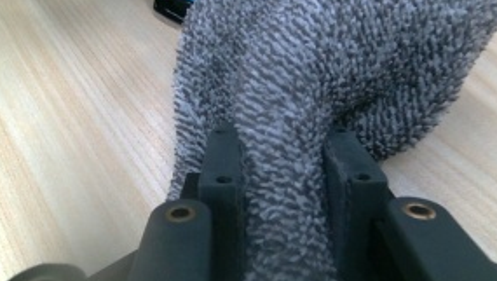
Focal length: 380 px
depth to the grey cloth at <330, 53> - 8 cm
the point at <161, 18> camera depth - 17 cm
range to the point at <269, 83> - 8 cm
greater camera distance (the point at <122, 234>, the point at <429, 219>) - the point at <122, 234>
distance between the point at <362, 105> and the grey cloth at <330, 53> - 2 cm
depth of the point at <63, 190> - 13 cm
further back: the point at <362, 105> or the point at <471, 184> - the point at <471, 184>
